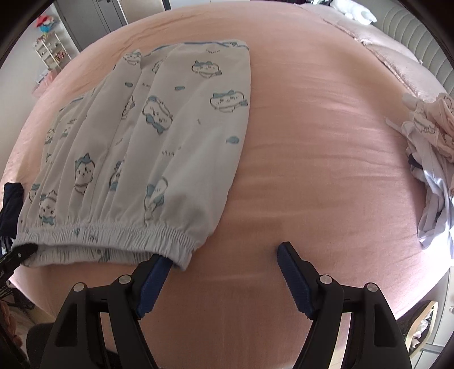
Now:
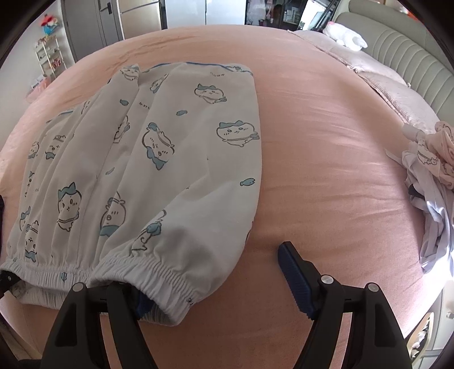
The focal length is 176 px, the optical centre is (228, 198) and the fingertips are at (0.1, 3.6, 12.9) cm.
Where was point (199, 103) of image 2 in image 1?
[196, 78]
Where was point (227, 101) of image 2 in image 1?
[222, 74]
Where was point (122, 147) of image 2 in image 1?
[128, 121]
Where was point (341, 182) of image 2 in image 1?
[329, 143]
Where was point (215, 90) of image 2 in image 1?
[211, 65]
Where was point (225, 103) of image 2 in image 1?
[220, 76]
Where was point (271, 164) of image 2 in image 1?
[257, 128]
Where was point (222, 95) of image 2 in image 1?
[218, 69]
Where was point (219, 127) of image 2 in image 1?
[212, 98]
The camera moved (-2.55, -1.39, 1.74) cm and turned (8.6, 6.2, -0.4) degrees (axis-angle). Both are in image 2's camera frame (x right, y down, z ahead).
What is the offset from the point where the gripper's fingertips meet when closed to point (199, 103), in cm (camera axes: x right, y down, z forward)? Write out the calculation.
Match in image 1: (196, 78)
Lens distortion: too large to triangulate
Depth by eye ≈ 15.7 cm
Right of the camera ≈ -2.9 cm
Down from the camera ≈ -9.5 cm
Offset = (right, down, depth) − fingertips = (-2.9, -9.5, 15.7) − (0.1, 3.6, 12.9) = (-3.0, -13.1, 2.8) cm
Would the fingertips close on that exact spot? no
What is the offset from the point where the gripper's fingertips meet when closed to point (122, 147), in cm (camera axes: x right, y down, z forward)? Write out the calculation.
Match in image 1: (128, 121)
Lens distortion: too large to triangulate
Depth by eye ≈ 13.6 cm
Right of the camera ≈ -9.8 cm
Down from the camera ≈ -4.7 cm
Offset = (right, down, depth) − fingertips = (-9.8, -4.7, 13.6) − (0.1, 3.6, 12.9) = (-9.9, -8.3, 0.7) cm
Would the fingertips close on that exact spot? no
